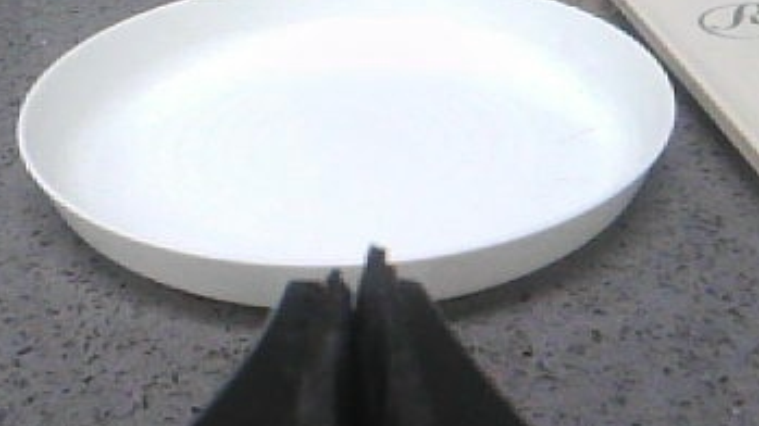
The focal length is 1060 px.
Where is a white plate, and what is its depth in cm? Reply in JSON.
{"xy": [249, 135], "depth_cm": 32.9}
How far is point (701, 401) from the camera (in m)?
0.217
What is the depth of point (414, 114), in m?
0.338
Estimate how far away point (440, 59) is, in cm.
37.4
